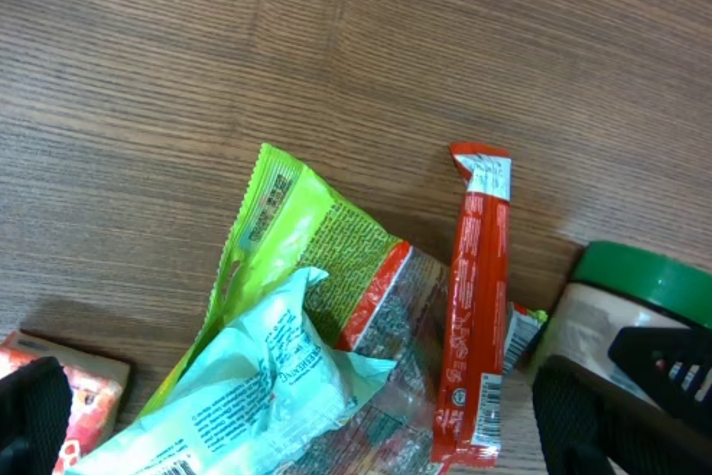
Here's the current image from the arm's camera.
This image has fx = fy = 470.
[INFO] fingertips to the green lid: 19.5 centimetres
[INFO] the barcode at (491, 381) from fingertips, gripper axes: 8.6 centimetres right / 8.8 centimetres down / 8.7 centimetres forward
